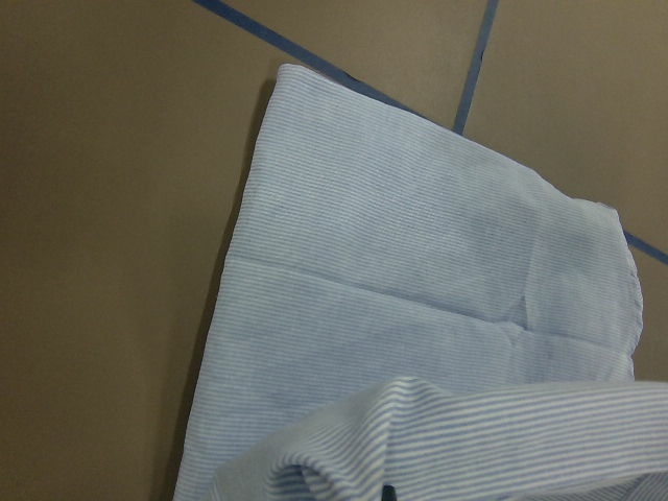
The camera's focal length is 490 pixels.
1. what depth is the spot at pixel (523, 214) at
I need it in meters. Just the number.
0.392
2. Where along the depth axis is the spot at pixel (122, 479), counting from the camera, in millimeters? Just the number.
272
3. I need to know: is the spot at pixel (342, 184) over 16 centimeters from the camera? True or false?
true
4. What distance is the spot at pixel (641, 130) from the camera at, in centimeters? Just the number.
46.4
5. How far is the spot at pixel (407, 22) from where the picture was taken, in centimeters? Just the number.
37.4
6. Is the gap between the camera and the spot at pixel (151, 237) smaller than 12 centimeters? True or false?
false
